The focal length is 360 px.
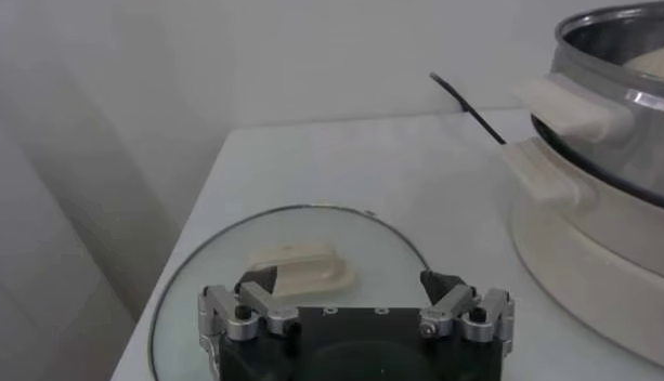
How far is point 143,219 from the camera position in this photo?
0.79 metres

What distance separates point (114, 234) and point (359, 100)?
633mm

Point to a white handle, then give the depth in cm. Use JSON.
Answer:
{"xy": [302, 270], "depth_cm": 32.2}

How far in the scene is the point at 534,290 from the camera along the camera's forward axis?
357 millimetres

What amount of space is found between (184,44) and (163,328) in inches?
17.87

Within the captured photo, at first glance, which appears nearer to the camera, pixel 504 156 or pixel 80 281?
pixel 504 156

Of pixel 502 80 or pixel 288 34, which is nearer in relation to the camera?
pixel 288 34

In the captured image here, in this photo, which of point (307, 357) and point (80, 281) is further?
point (80, 281)

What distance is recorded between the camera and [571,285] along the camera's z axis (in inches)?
12.46

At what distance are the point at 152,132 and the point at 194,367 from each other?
501mm

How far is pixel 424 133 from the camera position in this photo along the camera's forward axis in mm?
618

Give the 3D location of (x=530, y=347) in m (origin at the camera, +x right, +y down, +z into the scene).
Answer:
(0.173, 0.137, 0.309)

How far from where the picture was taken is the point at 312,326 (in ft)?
0.52

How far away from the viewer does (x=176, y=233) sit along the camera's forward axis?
81.9cm

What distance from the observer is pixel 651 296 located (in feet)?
0.86

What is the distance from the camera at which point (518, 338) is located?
1.038 feet

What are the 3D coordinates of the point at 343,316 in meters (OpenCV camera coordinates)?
(0.005, 0.058, 0.163)

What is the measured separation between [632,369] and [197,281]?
40.2cm
